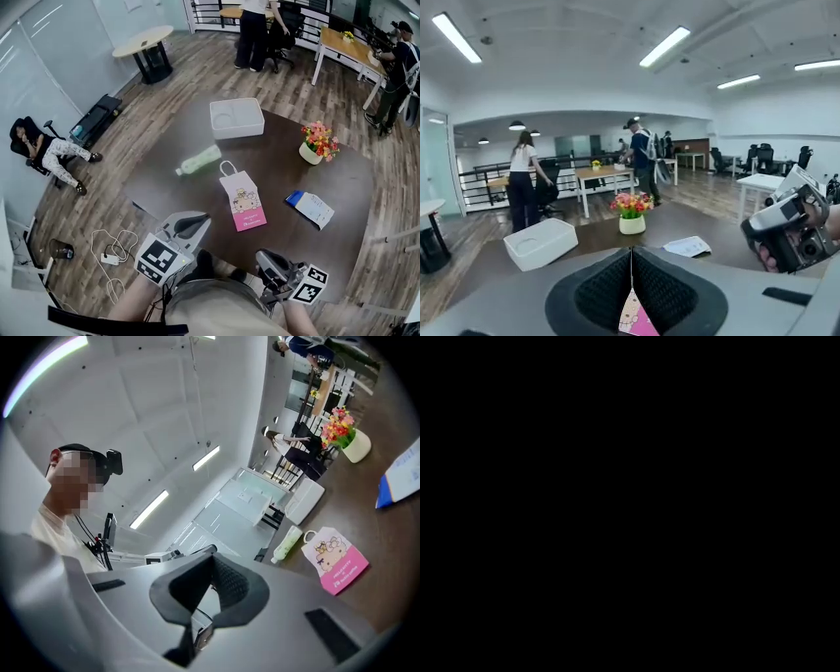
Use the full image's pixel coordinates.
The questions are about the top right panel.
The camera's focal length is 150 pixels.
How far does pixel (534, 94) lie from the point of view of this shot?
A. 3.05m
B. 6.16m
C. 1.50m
A.
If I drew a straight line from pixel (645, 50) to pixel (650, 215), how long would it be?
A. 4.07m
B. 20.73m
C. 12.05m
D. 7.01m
A.
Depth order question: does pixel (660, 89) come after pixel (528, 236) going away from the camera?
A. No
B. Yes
B.
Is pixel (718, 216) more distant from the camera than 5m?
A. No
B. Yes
A.
